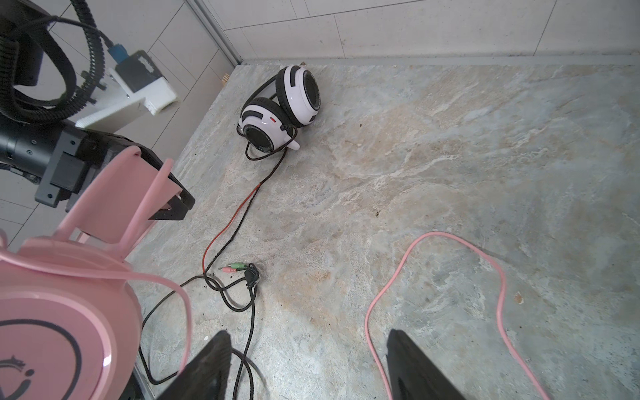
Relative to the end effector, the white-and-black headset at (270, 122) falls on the left.
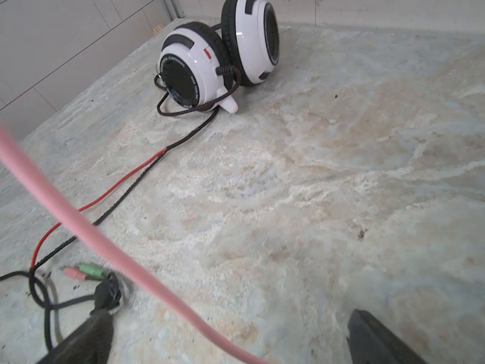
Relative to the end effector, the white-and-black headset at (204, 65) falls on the left.
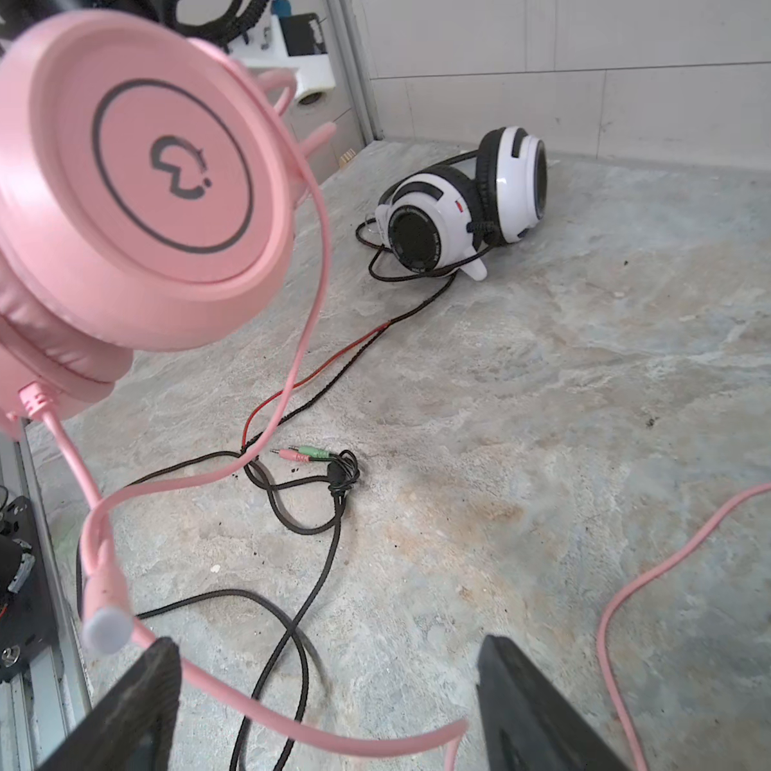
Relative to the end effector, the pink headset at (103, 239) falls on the left.
